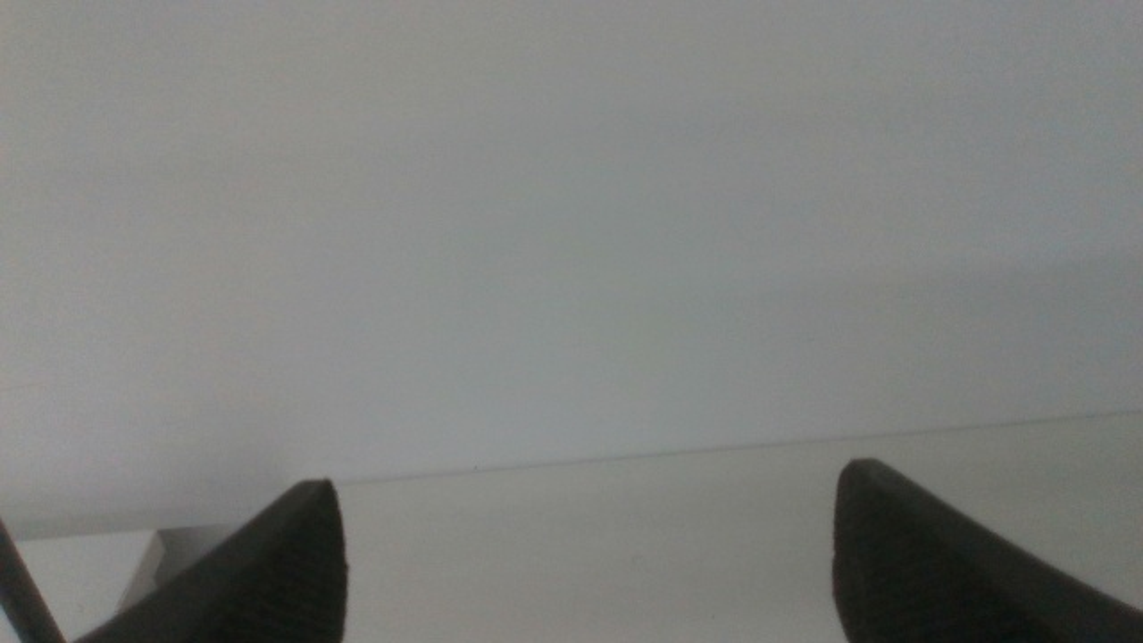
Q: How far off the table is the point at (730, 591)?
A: Its height is 0mm.
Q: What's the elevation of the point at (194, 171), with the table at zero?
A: It's 296mm up.
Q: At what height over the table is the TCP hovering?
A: The drop is 393mm.
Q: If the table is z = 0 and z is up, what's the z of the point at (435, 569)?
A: Its height is 0mm.
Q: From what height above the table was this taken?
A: The camera is at 478mm.
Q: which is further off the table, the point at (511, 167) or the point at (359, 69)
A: The point at (359, 69) is higher.
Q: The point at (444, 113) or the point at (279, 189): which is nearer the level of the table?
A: It's the point at (279, 189).
